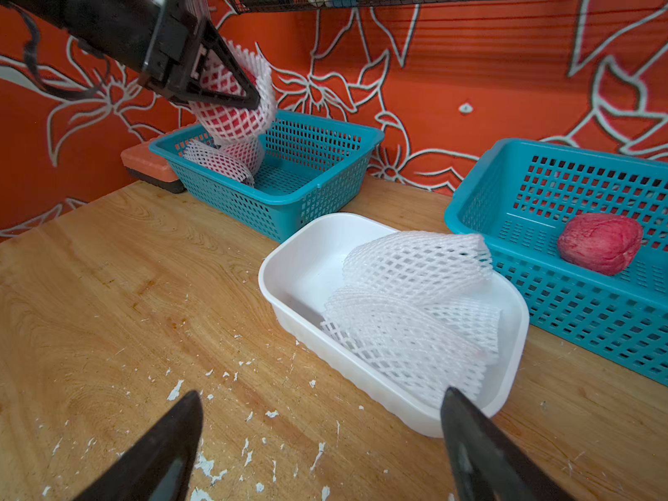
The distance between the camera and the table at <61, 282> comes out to fifteen inches.
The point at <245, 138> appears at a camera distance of thirteen inches.
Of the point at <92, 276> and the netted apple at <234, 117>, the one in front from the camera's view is the netted apple at <234, 117>.
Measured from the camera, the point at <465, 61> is seventeen inches away.
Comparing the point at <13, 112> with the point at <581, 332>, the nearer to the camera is the point at <581, 332>.
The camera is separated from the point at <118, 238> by eighteen inches.
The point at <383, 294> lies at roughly eleven inches from the camera.
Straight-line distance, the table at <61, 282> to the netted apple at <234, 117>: fourteen inches.
